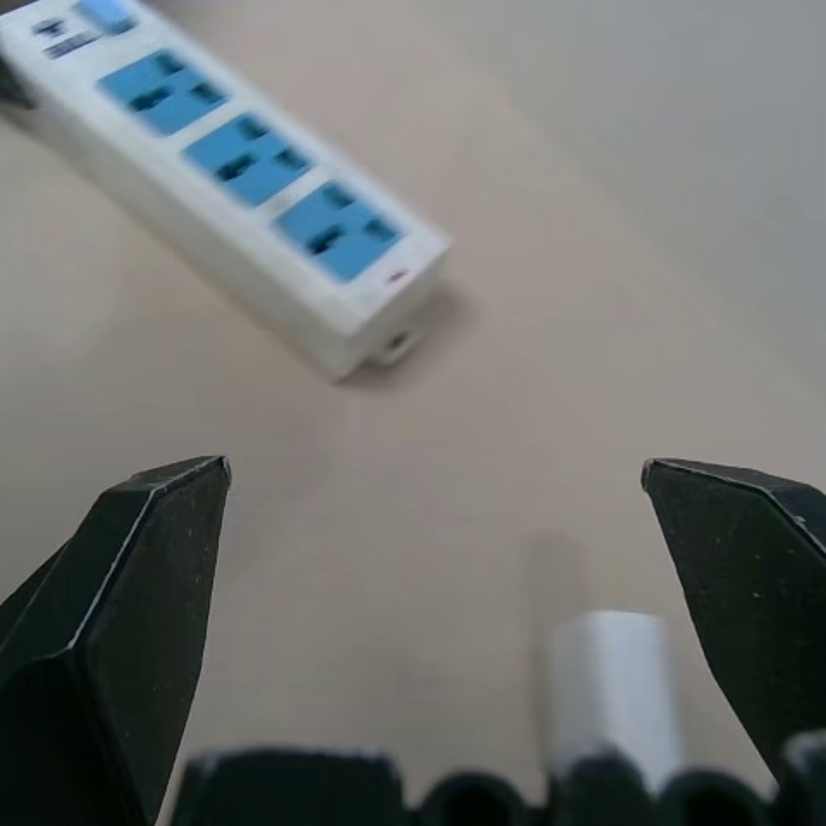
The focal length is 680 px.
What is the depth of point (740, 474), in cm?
8.3
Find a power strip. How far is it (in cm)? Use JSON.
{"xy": [269, 210], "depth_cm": 22.9}
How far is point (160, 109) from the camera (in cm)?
23.7
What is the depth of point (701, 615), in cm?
8.8
